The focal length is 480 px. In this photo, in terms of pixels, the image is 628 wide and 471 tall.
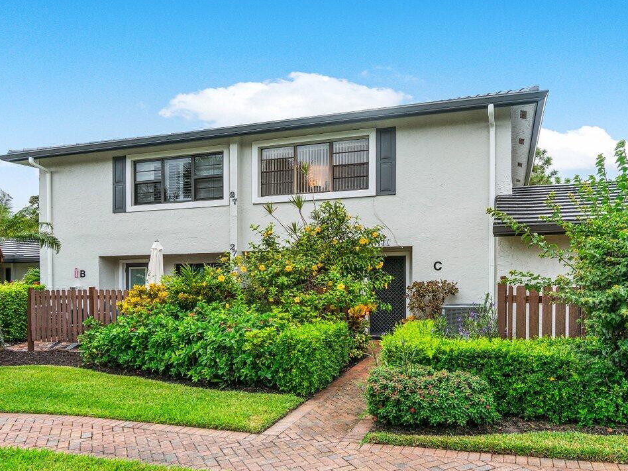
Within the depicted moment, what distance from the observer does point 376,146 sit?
11.4 metres

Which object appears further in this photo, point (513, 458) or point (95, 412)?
point (95, 412)

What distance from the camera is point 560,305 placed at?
6.93 m

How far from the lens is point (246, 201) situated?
12620mm

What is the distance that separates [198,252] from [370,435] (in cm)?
898

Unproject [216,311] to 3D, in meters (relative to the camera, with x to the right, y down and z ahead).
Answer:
(-1.73, 1.35, 8.80)

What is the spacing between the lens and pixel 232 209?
40.9ft

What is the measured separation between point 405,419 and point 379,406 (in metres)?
0.32

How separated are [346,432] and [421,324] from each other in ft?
9.11

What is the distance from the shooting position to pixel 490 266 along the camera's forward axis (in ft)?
32.9

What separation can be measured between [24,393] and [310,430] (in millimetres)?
4548

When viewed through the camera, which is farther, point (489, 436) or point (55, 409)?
point (55, 409)

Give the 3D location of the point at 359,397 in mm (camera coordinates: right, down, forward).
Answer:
(648, 2276, 6840)

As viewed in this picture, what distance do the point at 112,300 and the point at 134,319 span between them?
2113mm

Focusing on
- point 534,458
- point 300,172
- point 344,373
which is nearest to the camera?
point 534,458

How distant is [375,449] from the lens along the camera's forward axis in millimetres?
4798

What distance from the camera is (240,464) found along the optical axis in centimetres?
452

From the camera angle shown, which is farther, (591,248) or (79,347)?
(79,347)

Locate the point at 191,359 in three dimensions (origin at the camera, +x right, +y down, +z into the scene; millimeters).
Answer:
(-1954, 1977, 7926)

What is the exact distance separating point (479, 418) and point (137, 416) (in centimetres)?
402

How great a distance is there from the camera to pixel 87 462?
15.0 feet

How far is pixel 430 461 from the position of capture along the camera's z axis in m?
4.44

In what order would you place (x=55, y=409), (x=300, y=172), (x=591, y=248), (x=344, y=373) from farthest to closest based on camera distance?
1. (x=300, y=172)
2. (x=344, y=373)
3. (x=55, y=409)
4. (x=591, y=248)
